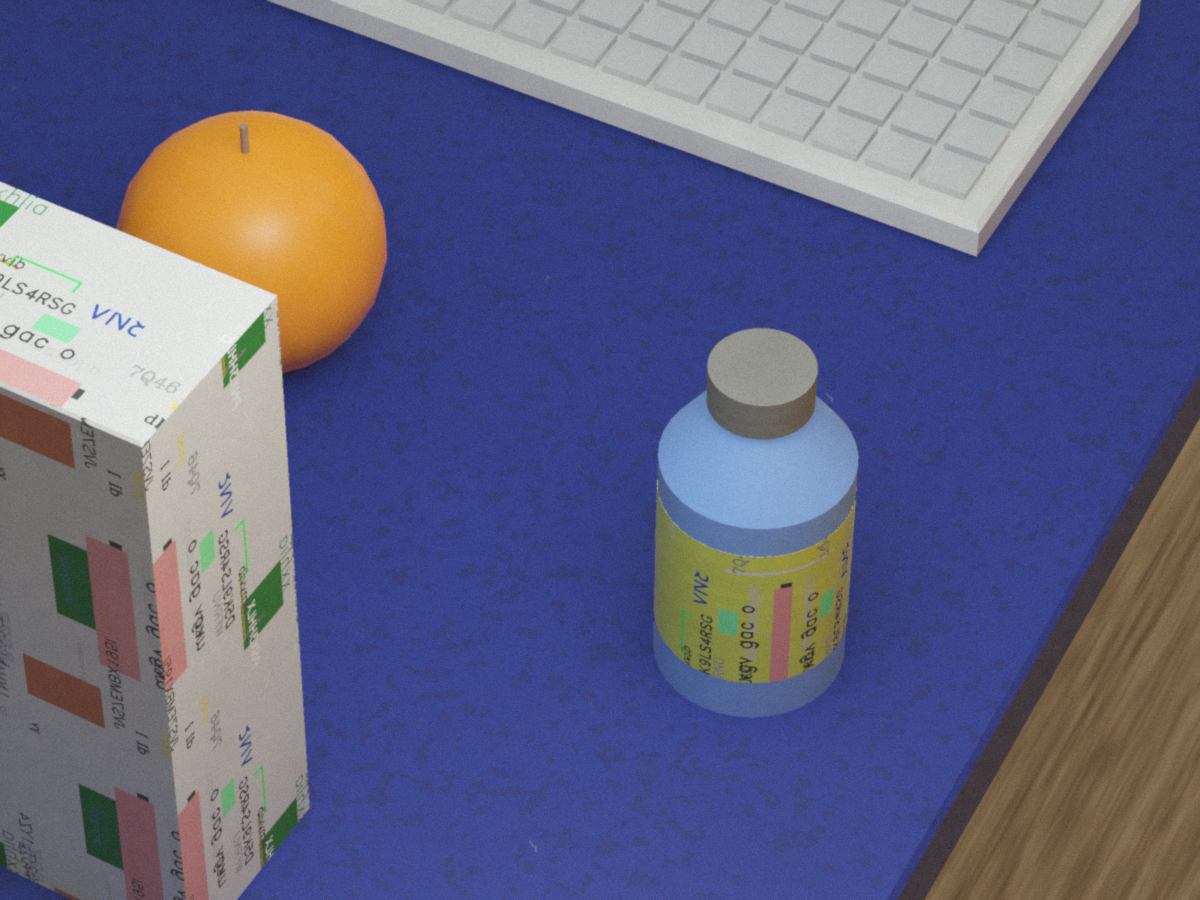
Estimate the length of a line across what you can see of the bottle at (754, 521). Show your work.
Physical size: about 5.5 cm
Edges: (656, 518), (853, 526)
Apparent size = sqrt((853 - 656)^2 + (526 - 518)^2) = 197 px
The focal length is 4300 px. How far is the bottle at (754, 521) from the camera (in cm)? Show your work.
Distance = focal length * physical size / apparent size = 4300 * 5.5 / 197 = 120.1 cm
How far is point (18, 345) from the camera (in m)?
1.050
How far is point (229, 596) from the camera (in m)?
1.105
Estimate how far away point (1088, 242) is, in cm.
137.2
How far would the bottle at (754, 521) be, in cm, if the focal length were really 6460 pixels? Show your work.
Distance = focal length * physical size / apparent size = 6460 * 5.5 / 197 = 180.4 cm
